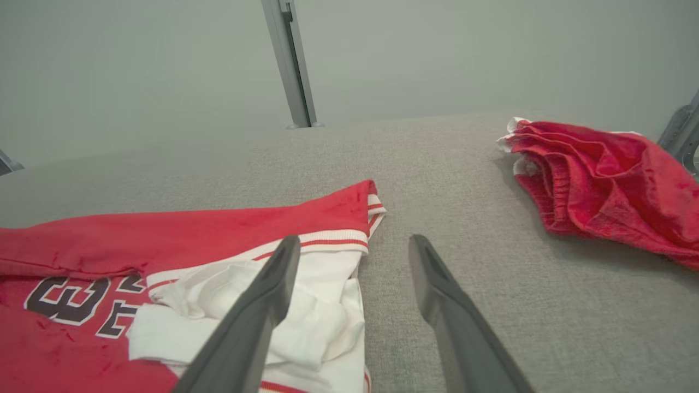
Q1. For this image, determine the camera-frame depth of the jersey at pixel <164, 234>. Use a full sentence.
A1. Measured from the camera, the jersey at pixel <164, 234> is 219 mm away.

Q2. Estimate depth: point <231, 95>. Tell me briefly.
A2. The depth of point <231, 95> is 706 mm.

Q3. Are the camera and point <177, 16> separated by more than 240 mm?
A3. Yep.

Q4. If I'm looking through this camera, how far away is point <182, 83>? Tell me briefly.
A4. In camera coordinates, point <182, 83> has a depth of 687 mm.

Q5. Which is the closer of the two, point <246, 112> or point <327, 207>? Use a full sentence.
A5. Of point <327, 207> and point <246, 112>, the one nearer the lens is point <327, 207>.

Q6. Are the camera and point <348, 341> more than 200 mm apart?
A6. Nope.

